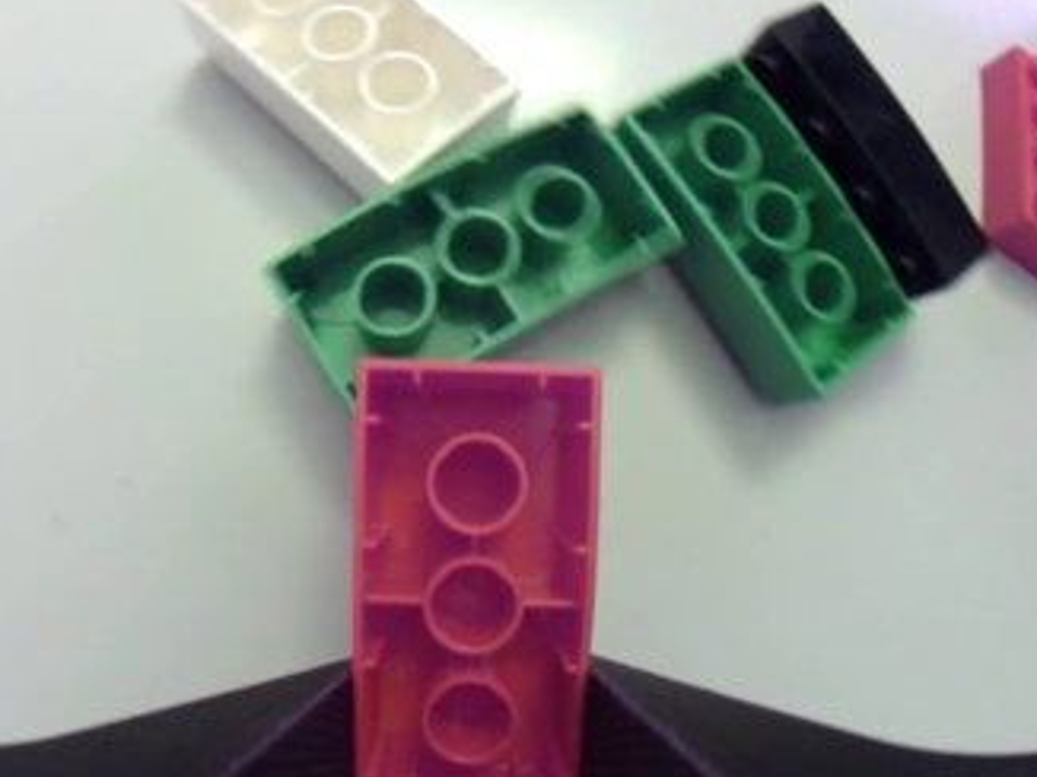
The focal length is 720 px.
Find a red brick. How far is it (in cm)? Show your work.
Pixel: (472, 584)
Edge pixels: (354, 591), (592, 596)
Apparent span = sqrt((592 - 354)^2 + (596 - 591)^2) = 238 px
True span: about 3.2 cm
Depth = focal length * true span / apparent span = 720 * 3.2 / 238 = 9.7 cm
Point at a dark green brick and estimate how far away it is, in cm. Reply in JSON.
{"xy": [472, 256], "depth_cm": 11.8}
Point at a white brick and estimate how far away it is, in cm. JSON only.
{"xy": [345, 55], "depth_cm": 11.4}
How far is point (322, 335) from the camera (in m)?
0.122
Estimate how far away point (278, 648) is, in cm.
13.1
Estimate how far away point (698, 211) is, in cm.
11.7
